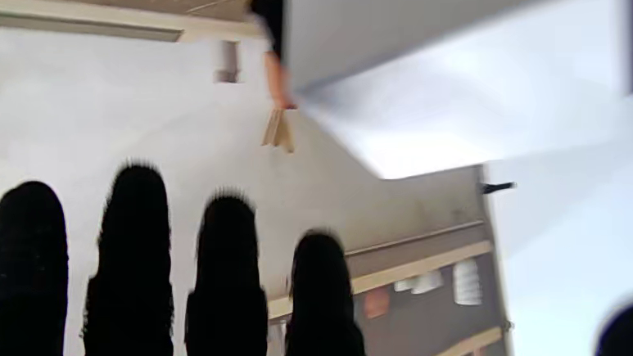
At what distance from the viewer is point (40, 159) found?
0.53m

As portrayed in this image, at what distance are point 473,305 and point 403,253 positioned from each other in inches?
10.53

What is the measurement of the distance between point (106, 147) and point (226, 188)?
0.652 ft

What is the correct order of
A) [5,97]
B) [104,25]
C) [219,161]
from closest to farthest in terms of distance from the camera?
[5,97] → [104,25] → [219,161]

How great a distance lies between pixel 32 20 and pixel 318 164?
0.51 m

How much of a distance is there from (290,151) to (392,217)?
277 millimetres

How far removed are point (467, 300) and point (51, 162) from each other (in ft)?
3.00

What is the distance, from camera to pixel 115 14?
54.0cm

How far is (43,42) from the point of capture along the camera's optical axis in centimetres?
54.4

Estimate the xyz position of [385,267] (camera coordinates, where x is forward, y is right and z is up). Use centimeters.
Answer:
(90.4, 12.8, -17.5)

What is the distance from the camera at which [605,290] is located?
1.22 metres

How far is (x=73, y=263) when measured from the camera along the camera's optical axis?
21.07 inches

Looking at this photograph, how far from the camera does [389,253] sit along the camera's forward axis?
0.92m

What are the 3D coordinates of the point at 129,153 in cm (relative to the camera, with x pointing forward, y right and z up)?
(60.7, -26.6, 3.6)

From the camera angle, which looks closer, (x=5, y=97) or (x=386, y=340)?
(x=5, y=97)

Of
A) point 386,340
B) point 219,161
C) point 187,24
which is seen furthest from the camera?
point 386,340

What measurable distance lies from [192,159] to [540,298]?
3.417 feet

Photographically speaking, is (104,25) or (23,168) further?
(104,25)

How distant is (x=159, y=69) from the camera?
65.6cm

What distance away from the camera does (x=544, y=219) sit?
129.2cm

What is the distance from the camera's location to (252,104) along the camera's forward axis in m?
0.77

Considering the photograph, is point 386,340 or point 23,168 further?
point 386,340

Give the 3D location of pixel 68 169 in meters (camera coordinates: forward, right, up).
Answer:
(0.548, -0.329, 0.013)
